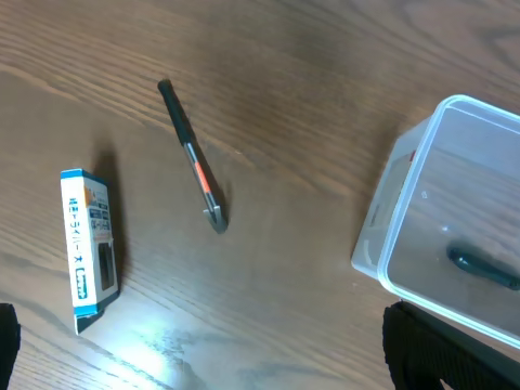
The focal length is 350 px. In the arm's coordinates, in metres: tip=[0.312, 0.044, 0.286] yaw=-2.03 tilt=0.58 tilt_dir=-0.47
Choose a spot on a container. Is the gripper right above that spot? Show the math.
Container: pixel (379, 234)
Spot straight below the gripper: (206, 260)
Gap right in the picture ≈ 0.157 m
Gap up in the picture ≈ 0.028 m
Picture right, in the arm's axes = (cos(yaw), sin(yaw)) = (cos(-2.03), sin(-2.03)) = (-0.443, -0.896)
Picture up, in the arm's axes = (-sin(yaw), cos(yaw)) = (0.896, -0.443)
Move = gap right × picture right + gap up × picture up = 0.157 × (-0.443, -0.896) + 0.028 × (0.896, -0.443) = (-0.044, -0.153) m
New position = tip + move = (0.312, 0.044) + (-0.044, -0.153) = (0.268, -0.109) m
Length of the move = √((-0.044)² + (-0.153)²) = 0.159 m
Lined up (within 0.02 m)? 0.159 ≥ 0.02, so no
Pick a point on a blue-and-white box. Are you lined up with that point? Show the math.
Blue-and-white box: pixel (90, 249)
Spot straight below the gripper: (206, 260)
Gap right in the picture ≈ -0.106 m
Gap up in the picture ≈ 0.012 m
Picture right, in the arm's axes = (cos(yaw), sin(yaw)) = (cos(-2.03), sin(-2.03)) = (-0.443, -0.896)
Picture up, in the arm's axes = (-sin(yaw), cos(yaw)) = (0.896, -0.443)
Move = gap right × picture right + gap up × picture up = -0.106 × (-0.443, -0.896) + 0.012 × (0.896, -0.443) = (0.058, 0.090) m
New position = tip + move = (0.312, 0.044) + (0.058, 0.090) = (0.370, 0.134) m
Length of the move = √(0.058² + 0.090²) = 0.107 m
Lined up (within 0.02 m)? 0.107 ≥ 0.02, so no
